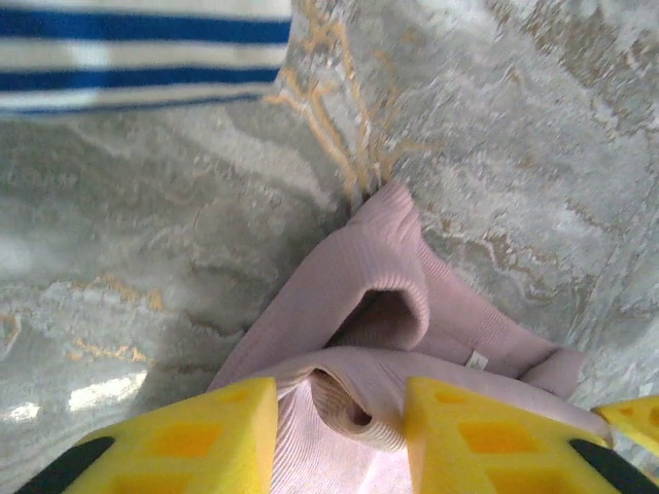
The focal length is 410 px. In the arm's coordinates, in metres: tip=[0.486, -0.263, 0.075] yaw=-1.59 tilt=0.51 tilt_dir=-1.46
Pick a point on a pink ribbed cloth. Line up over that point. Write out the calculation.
Pink ribbed cloth: pixel (374, 313)
Going straight down, the gripper lands at: (317, 370)
Error right in the image ≈ 0.036 m
Error up in the image ≈ -0.009 m (measured in the arm's xy plane; from this camera angle, the point appears above the landing spot)
Image right, in the arm's axes = (cos(yaw), sin(yaw)) = (cos(-1.59), sin(-1.59)) = (-0.019, -1.000)
Image up, in the arm's axes = (-sin(yaw), cos(yaw)) = (1.000, -0.019)
Move = error right · image right + error up · image up = 0.036 · (-0.019, -1.000) + (-0.009) · (1.000, -0.019) = (-0.010, -0.036) m
Target = tip + move = (0.486, -0.263) + (-0.010, -0.036) = (0.476, -0.299) m
Length of the move = √((-0.010)² + (-0.036)²) = 0.037 m
Lined up before the move (within 0.02 m)? 0.037 ≥ 0.02, so no
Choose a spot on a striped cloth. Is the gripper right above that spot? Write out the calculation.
Striped cloth: pixel (74, 56)
Going straight down, the gripper lands at: (317, 370)
Error right in the image ≈ -0.038 m
Error up in the image ≈ 0.072 m
Image right, in the arm's axes = (cos(yaw), sin(yaw)) = (cos(-1.59), sin(-1.59)) = (-0.019, -1.000)
Image up, in the arm's axes = (-sin(yaw), cos(yaw)) = (1.000, -0.019)
Move = error right · image right + error up · image up = -0.038 · (-0.019, -1.000) + 0.072 · (1.000, -0.019) = (0.073, 0.037) m
Target = tip + move = (0.486, -0.263) + (0.073, 0.037) = (0.559, -0.226) m
Length of the move = √(0.073² + 0.037²) = 0.082 m
Lined up (within 0.02 m)? 0.082 ≥ 0.02, so no
